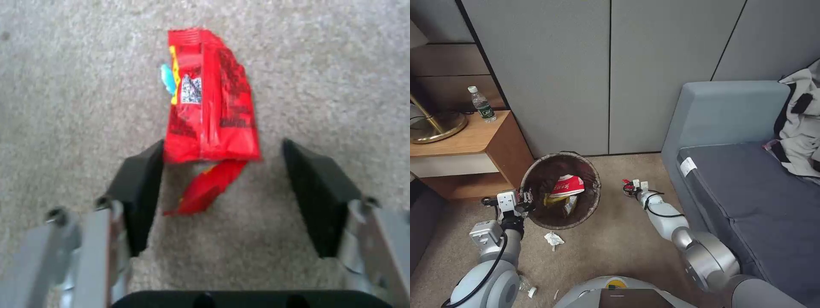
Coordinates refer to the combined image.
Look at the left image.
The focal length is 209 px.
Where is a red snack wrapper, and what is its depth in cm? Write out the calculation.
Pixel: (209, 103)
Edges: (168, 123), (254, 111)
Span in the image = √((254 − 168)² + (123 − 111)²) = 87 px
Actual span ≈ 5.1 cm
Depth = focal length × actual span ÷ span in the image = 209 × 5.1 ÷ 87 = 12.3 cm
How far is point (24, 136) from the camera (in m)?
0.14
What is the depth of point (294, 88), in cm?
13.3
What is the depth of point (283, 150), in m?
0.12
